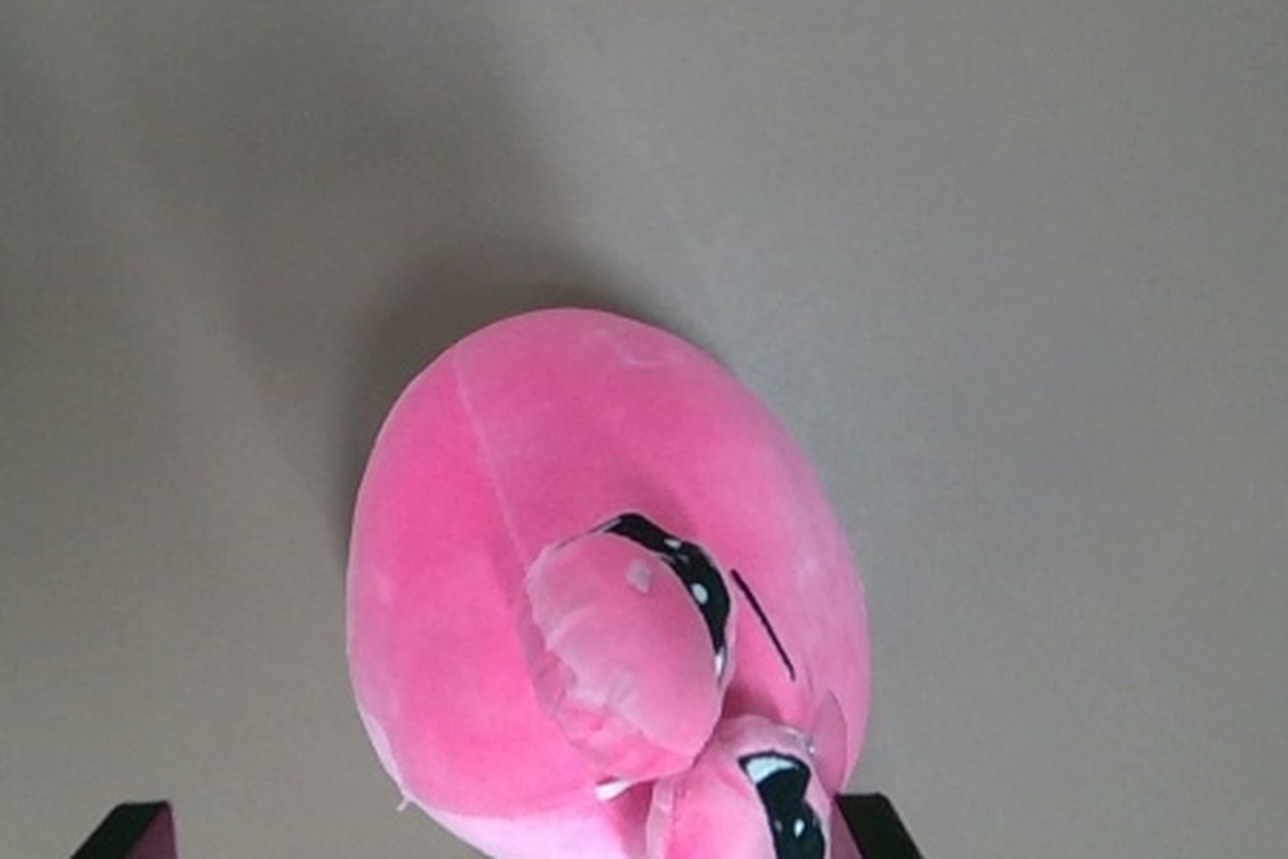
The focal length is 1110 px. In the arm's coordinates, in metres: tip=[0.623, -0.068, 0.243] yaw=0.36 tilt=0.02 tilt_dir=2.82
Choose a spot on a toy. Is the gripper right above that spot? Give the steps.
Toy: pixel (602, 614)
Going straight down, the gripper lands at: (525, 697)
Offset right in the picture ≈ 0.015 m
Offset up in the picture ≈ 0.017 m
Picture right, in the arm's axes = (cos(yaw), sin(yaw)) = (cos(0.36), sin(0.36)) = (0.936, 0.352)
Picture up, in the arm's axes = (-sin(yaw), cos(yaw)) = (-0.352, 0.936)
Move = offset right × picture right + offset up × picture up = 0.015 × (0.936, 0.352) + 0.017 × (-0.352, 0.936) = (0.008, 0.021) m
Target = tip + move = (0.623, -0.068) + (0.008, 0.021) = (0.631, -0.047) m
Distance to move = √(0.008² + 0.021²) = 0.022 m
Lined up (within 0.02 m)? 0.022 ≥ 0.02, so no
